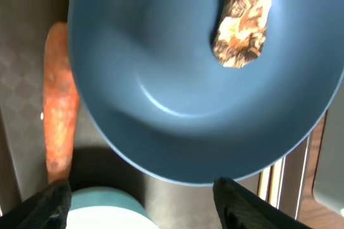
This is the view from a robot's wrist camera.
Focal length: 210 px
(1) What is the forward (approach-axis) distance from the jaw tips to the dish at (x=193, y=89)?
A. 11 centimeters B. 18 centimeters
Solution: A. 11 centimeters
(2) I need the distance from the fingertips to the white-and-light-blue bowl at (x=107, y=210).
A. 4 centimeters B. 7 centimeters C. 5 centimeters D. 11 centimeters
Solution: B. 7 centimeters
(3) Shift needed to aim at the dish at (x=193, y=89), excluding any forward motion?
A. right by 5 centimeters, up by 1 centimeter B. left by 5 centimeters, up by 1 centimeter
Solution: A. right by 5 centimeters, up by 1 centimeter
